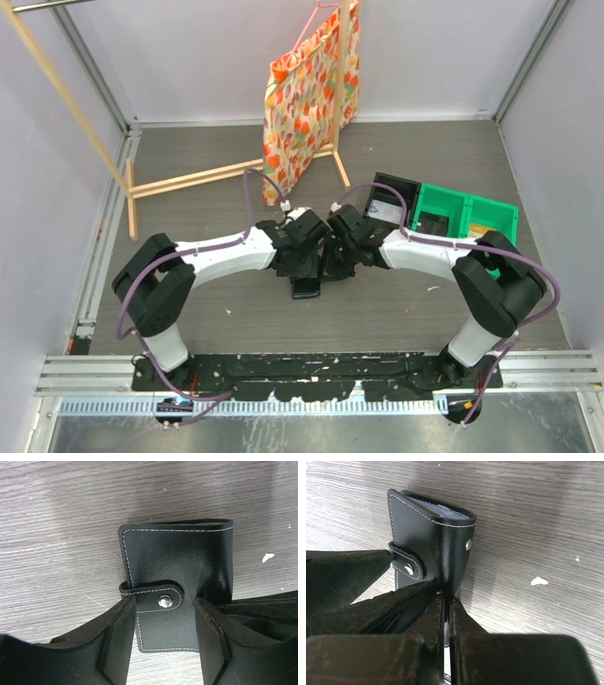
Pixel <13, 521>: less than 2.5 inches from camera?
Nope
is the bench at <32, 530> closer than 3.1 inches to the camera
Nope
is the closed card holder at <176, 562> closer than 9 inches to the camera
Yep
distance from camera to pixel <135, 589>?
5.8 inches
Say the depth of pixel <296, 520>.
5.9 inches
Would you say pixel <98, 624> or pixel <142, 583> is farther from the camera?
Pixel <142, 583>
How much farther from the viewer is pixel <22, 604> than pixel <259, 467>?
1.5 inches
